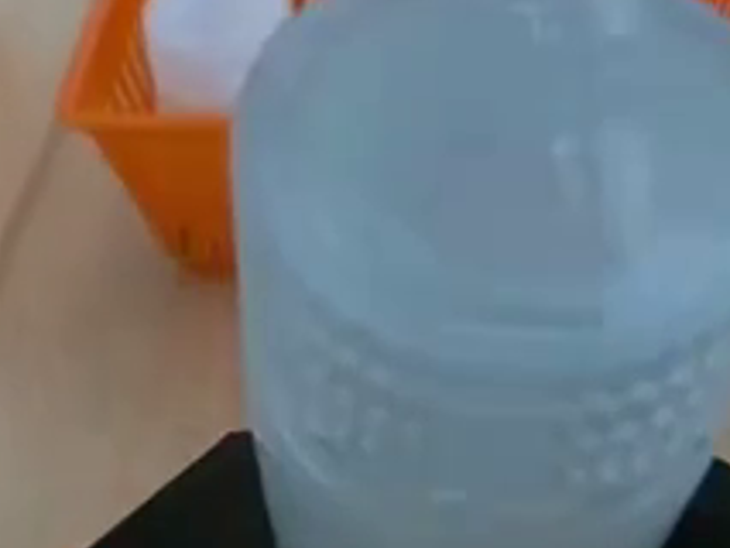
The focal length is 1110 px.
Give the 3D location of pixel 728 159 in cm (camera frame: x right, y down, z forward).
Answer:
(1.7, -0.5, 5.4)

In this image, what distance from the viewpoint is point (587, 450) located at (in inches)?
2.24

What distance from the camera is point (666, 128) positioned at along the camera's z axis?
55 mm

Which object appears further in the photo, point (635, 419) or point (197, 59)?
point (197, 59)

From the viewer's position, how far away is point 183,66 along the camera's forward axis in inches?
9.01

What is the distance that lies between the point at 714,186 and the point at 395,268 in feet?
0.051

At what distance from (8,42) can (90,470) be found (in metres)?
0.157

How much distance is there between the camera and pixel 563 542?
66 millimetres

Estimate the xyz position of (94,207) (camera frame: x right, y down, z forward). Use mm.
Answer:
(-69, -17, 282)

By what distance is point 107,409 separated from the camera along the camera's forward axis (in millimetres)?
240

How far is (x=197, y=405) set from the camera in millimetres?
240

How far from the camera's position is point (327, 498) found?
0.072 m

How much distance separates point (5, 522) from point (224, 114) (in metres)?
0.093

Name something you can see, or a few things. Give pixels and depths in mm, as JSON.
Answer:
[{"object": "small white translucent round vial", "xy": [519, 279], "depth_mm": 51}]

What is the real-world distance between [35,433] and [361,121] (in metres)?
0.198

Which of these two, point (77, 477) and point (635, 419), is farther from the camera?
point (77, 477)

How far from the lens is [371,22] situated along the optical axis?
0.198ft
